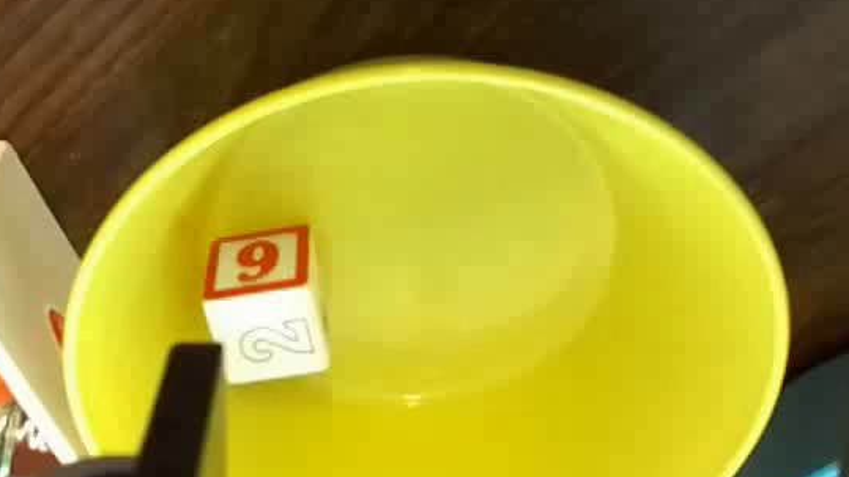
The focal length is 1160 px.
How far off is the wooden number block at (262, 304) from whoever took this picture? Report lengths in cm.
30.7 centimetres from the camera.

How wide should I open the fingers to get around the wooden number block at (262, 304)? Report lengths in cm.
About 3.0 centimetres.

